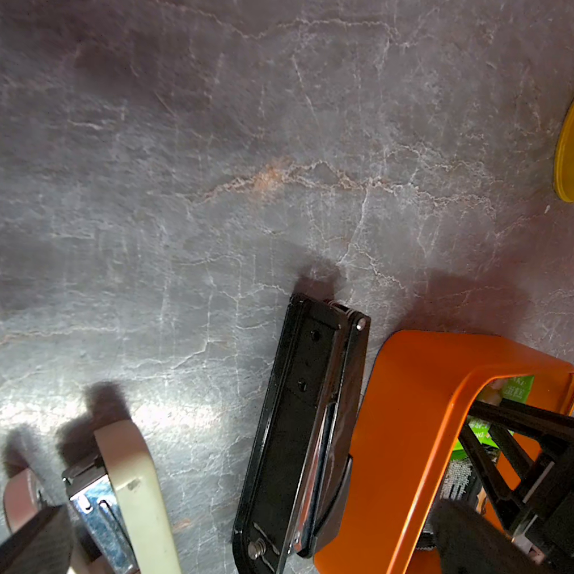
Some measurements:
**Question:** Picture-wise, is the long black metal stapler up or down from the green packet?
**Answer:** down

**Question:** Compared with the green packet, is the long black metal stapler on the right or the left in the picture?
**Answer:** left

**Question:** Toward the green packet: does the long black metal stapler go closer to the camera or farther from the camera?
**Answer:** farther

